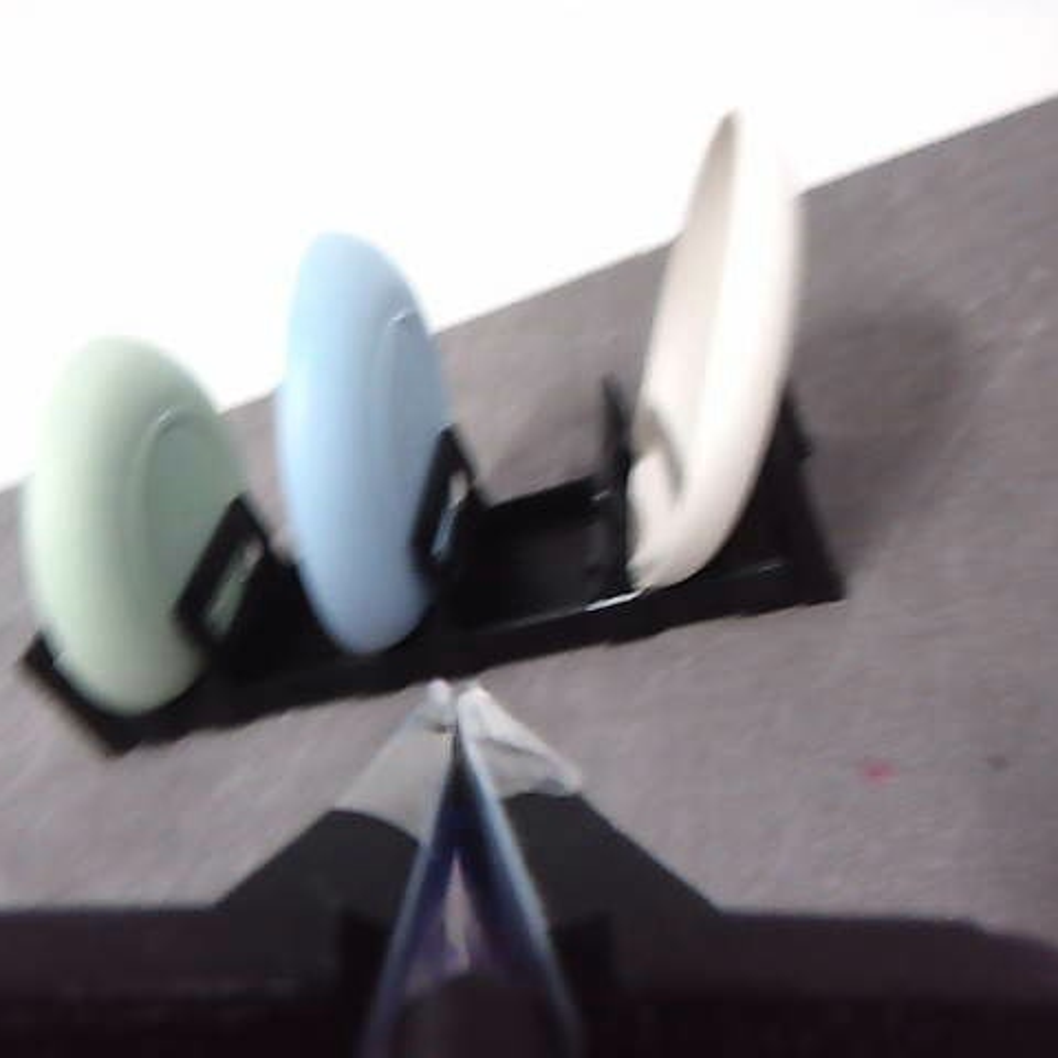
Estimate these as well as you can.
From end to end, how long is the plate at column 135, row 479?

My estimate is 17.3 centimetres.

